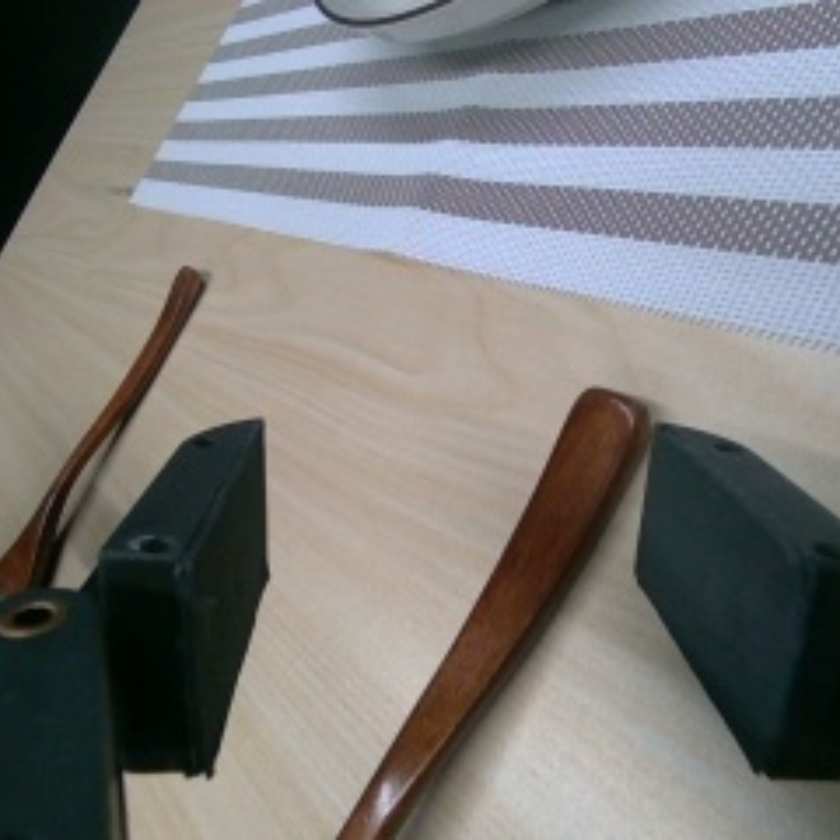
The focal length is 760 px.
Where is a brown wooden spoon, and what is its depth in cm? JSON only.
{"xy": [600, 446], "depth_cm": 13.9}
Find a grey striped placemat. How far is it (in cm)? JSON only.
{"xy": [810, 173], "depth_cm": 13.9}
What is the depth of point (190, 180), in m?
0.347
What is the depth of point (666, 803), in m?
0.116
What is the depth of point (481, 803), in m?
0.136
